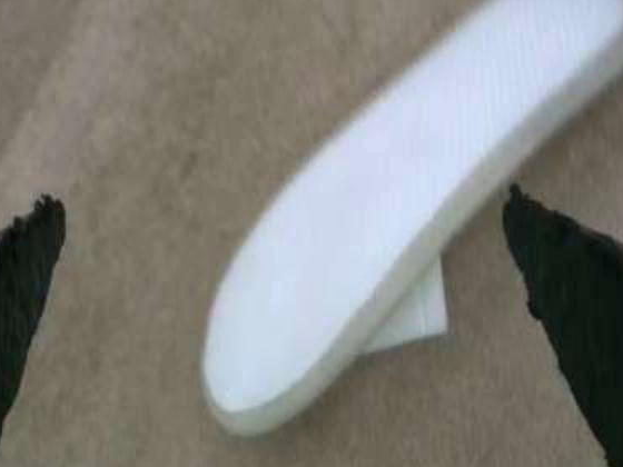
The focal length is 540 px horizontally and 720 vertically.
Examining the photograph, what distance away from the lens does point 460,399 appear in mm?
271

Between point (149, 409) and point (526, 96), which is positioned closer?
point (526, 96)

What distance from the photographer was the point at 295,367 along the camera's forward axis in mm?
256

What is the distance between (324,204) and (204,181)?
0.114 metres

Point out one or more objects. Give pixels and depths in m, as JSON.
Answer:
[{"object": "flat white slipper", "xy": [422, 185], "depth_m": 0.260}]

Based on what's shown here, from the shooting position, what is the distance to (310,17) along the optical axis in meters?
0.377

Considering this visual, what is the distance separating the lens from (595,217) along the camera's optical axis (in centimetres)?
27.6

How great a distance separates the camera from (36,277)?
10.4 centimetres

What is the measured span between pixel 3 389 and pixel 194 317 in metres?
0.244

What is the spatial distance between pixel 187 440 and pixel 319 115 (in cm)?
17.1

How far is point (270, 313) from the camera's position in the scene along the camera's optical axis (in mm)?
276

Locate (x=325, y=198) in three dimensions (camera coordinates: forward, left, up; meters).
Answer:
(0.288, -0.007, 0.014)

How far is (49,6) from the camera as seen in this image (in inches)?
19.69

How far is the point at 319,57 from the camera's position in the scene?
1.192ft

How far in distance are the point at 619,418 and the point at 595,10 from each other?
0.731 feet

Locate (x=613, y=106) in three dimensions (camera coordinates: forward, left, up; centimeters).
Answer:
(29.0, -15.0, 4.8)

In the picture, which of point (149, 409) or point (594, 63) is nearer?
point (594, 63)

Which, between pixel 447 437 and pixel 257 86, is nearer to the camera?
pixel 447 437
